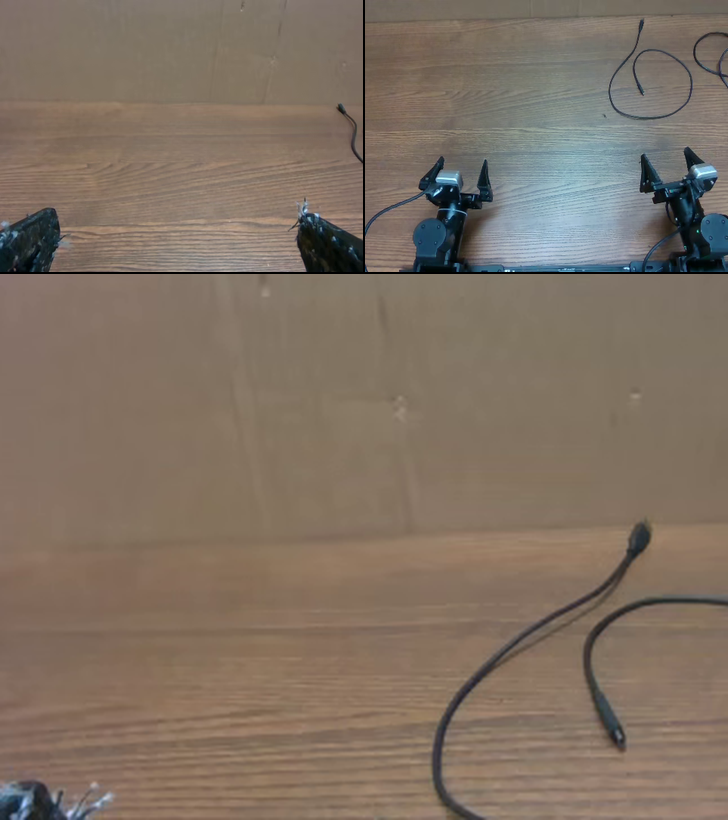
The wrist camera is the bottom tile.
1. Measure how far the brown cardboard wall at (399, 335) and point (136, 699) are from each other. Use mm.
339 millimeters
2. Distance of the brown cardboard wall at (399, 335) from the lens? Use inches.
23.4 inches
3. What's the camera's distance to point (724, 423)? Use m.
0.542 meters
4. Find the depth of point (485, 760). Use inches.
14.6 inches
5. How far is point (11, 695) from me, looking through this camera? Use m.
0.522 meters
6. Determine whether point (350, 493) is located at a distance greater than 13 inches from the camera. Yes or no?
yes
